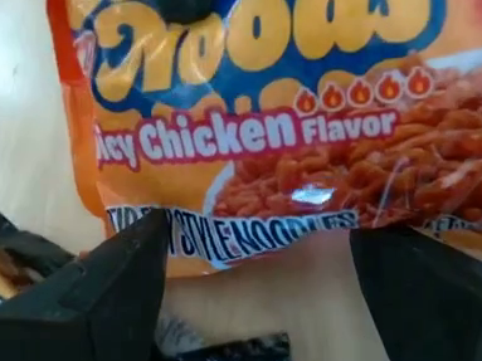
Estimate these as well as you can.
> From the wrist camera, does the glossy orange Maruchan packet seen at column 388, row 89 show up left or right of the gripper?
Right
> In the gripper's own frame, what's the up/down move from the current aim to the glossy orange Maruchan packet seen at column 388, row 89, in centimeters?
4.2 cm up
